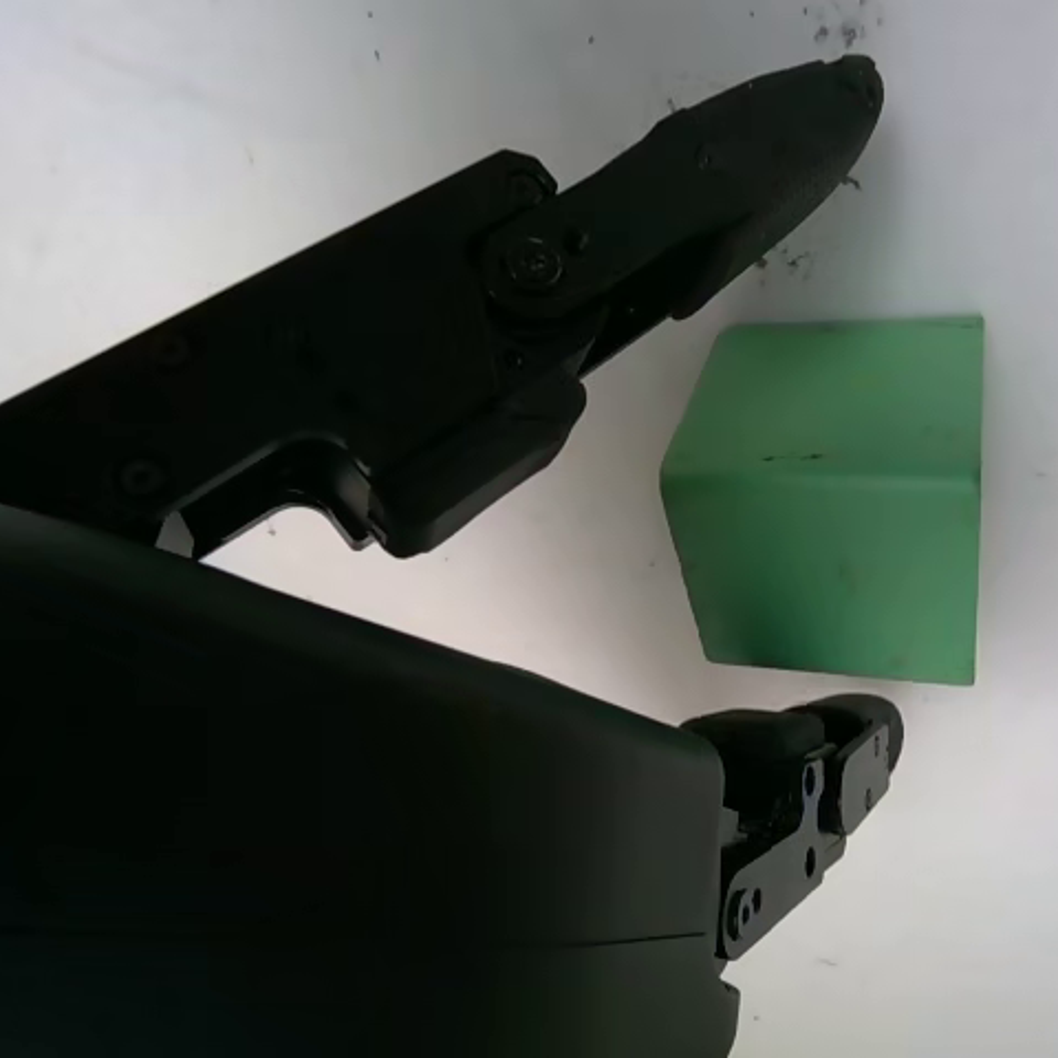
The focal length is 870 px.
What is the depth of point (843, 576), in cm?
14.5
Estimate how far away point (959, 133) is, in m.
0.136
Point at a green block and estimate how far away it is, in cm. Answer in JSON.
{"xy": [838, 494], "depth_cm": 13.4}
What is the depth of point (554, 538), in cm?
23.2
